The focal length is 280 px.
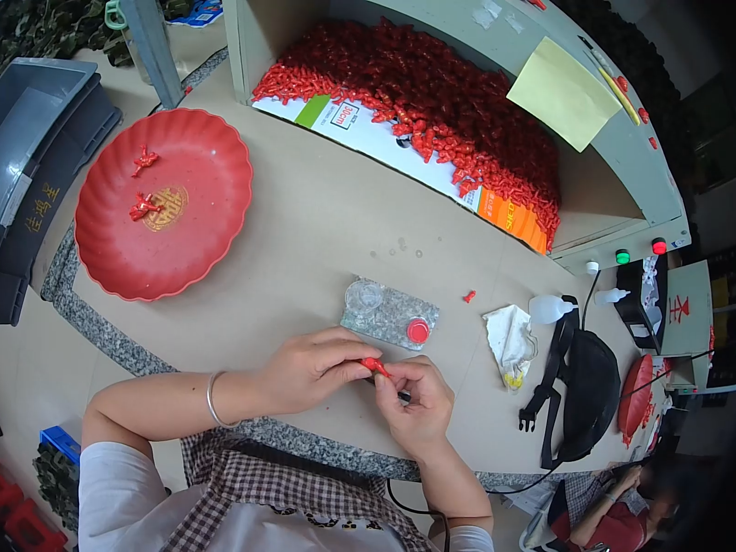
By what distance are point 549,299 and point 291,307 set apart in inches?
15.50

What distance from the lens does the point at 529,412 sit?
1.246ft

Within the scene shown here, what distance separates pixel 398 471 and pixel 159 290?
386 millimetres

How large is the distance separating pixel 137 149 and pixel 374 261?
374 mm

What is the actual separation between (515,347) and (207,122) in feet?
1.789

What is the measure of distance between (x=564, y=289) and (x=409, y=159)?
0.400 metres

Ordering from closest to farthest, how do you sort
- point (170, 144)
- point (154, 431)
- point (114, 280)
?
point (154, 431) → point (114, 280) → point (170, 144)

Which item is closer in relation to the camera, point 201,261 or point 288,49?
point 201,261

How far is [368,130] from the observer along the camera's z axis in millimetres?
372

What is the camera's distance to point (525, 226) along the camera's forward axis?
432 millimetres

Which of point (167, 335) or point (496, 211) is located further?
point (496, 211)

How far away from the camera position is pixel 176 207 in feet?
0.962

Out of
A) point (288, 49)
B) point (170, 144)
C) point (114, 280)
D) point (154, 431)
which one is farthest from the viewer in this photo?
point (288, 49)

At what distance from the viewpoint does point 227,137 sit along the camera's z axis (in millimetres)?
293

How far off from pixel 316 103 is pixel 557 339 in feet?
1.901

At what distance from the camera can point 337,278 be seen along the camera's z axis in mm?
339

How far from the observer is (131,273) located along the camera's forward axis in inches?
10.29

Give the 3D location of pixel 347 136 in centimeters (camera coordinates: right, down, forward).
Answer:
(-2.4, -19.5, 36.1)

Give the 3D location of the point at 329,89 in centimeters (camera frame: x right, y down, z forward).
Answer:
(-5.0, -28.1, 36.0)

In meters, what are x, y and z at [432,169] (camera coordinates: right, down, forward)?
(0.098, -0.154, 0.390)

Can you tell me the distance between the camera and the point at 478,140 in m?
0.415

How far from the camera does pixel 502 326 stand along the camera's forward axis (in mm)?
397

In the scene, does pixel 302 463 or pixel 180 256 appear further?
pixel 302 463
